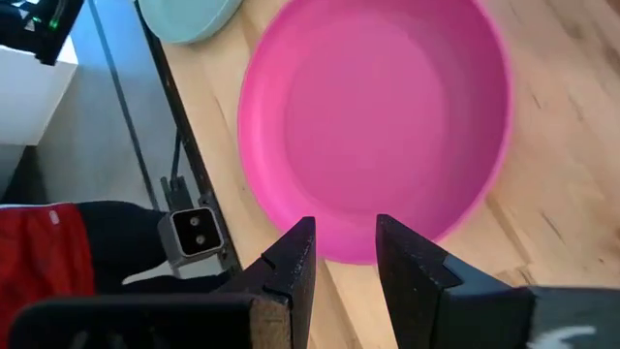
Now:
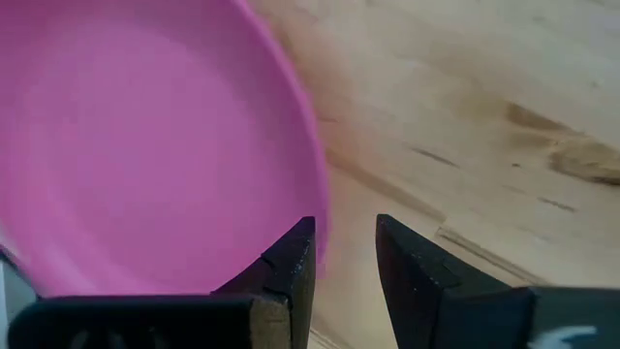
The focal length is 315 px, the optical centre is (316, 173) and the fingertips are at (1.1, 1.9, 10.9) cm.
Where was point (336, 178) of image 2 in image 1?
[482, 208]
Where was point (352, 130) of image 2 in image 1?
[511, 183]
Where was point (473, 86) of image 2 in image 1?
[606, 201]
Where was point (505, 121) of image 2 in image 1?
[612, 234]
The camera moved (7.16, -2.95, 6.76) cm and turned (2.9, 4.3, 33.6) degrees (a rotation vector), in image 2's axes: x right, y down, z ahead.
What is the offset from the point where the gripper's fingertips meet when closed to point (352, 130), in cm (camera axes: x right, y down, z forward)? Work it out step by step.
In image 1: (511, 183)
Lens distortion: small
With the camera's turn undone = (511, 183) rotated by (-2.9, -4.3, -33.6) degrees = (459, 99)
Shift in x = 459 - 352 = 107 px
Pixels from centre = 459 - 316 = 143 px
Depth = (focal length · move right - pixels from centre · move ahead) / shift = (315 · 7.16 - 143 · 6.76) / 107 = (2255.4 - 966.68) / 107 = 1288.72 / 107 = 12.0 cm
Right of the camera = (x - centre x) · depth / focal length = (352 - 316) · 12.0 / 315 = 1.4 cm
Down from the camera = (y - centre y) · depth / focal length = (130 - 173) · 12.0 / 315 = -1.6 cm
Offset = (right, down, depth) - fingertips = (1.4, -1.6, 12.0) - (1.1, 1.9, 10.9) = (0.3, -3.5, 1.1) cm
Between the fingers? no
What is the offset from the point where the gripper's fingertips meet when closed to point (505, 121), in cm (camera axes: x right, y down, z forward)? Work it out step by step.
In image 1: (612, 234)
Lens distortion: small
With the camera's turn undone = (612, 234) rotated by (-2.9, -4.3, -33.6) degrees = (561, 88)
Shift in x = 561 - 505 = 56 px
Pixels from centre = 561 - 316 = 245 px
Depth = (focal length · move right - pixels from centre · move ahead) / shift = (315 · 7.16 - 245 · 6.76) / 56 = (2255.4 - 1656.2) / 56 = 599.2 / 56 = 10.7 cm
Right of the camera = (x - centre x) · depth / focal length = (505 - 316) · 10.7 / 315 = 6.4 cm
Down from the camera = (y - centre y) · depth / focal length = (121 - 173) · 10.7 / 315 = -1.8 cm
Offset = (right, down, depth) - fingertips = (6.4, -1.8, 10.7) - (1.1, 1.9, 10.9) = (5.3, -3.7, -0.2) cm
Between the fingers? no
